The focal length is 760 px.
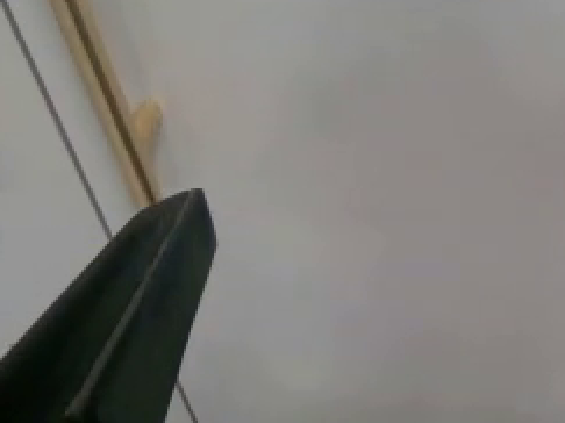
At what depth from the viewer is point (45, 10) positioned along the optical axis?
27.7cm

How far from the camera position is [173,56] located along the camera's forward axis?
0.279 meters

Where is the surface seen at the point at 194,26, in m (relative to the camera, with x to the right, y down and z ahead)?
(-0.029, -0.063, 0.270)

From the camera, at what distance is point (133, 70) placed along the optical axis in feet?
0.939

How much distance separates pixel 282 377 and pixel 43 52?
0.206 metres

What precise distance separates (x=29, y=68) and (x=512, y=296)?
221 mm

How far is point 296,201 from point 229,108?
50 mm

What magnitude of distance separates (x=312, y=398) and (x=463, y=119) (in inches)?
8.12

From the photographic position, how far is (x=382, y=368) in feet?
1.285

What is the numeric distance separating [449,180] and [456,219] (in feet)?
0.074

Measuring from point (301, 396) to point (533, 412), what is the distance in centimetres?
13.2

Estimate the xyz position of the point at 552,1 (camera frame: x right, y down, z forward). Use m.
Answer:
(0.089, -0.070, 0.239)

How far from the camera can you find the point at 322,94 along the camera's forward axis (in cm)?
28.0

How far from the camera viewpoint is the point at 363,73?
0.271 meters

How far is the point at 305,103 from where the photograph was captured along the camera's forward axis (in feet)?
0.930

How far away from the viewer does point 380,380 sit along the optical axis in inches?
15.75

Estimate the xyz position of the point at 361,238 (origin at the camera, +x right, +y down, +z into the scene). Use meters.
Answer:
(0.035, 0.012, 0.328)

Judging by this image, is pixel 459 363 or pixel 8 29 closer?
pixel 8 29

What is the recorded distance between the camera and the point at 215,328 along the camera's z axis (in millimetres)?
385

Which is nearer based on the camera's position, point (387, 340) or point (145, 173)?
point (145, 173)
